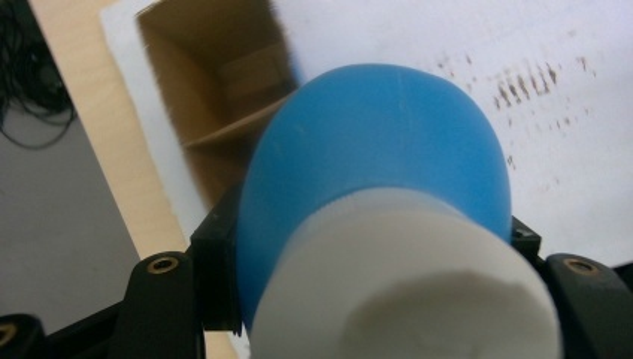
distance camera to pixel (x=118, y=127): 43.1 centimetres.
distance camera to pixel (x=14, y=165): 121.6 centimetres.
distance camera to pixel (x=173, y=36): 26.9 centimetres.
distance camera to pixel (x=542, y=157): 37.4 centimetres.
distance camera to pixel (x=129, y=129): 42.9 centimetres.
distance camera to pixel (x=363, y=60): 37.7 centimetres.
